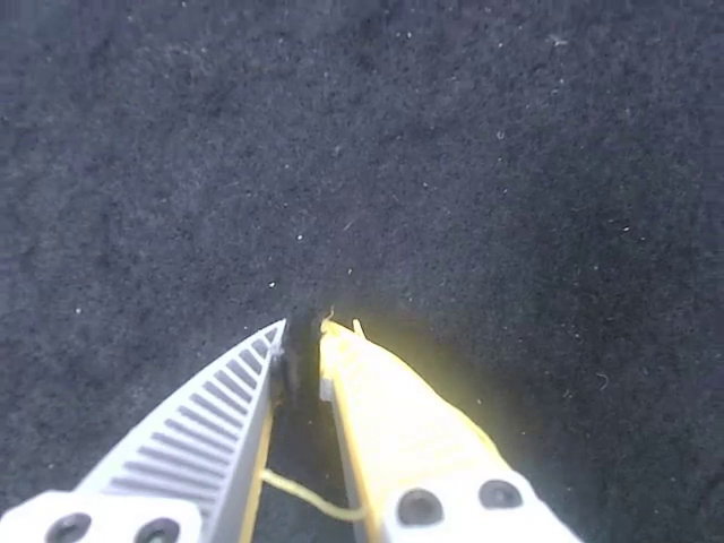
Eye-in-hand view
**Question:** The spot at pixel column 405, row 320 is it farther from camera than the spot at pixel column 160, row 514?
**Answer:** yep

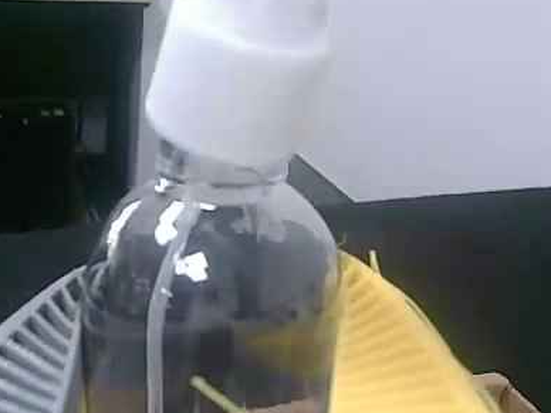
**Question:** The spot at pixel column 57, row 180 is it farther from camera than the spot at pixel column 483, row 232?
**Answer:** yep

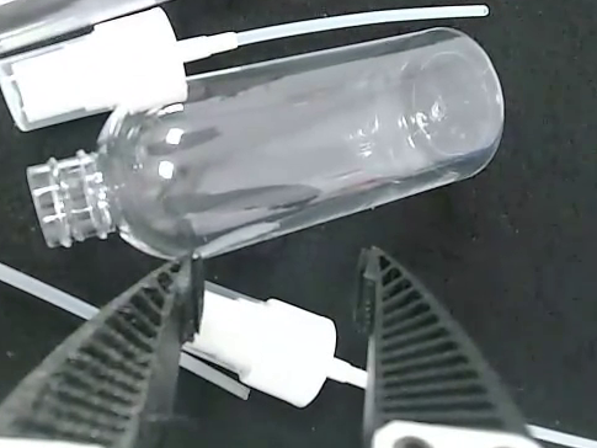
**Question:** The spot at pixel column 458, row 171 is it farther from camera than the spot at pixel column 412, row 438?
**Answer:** yep

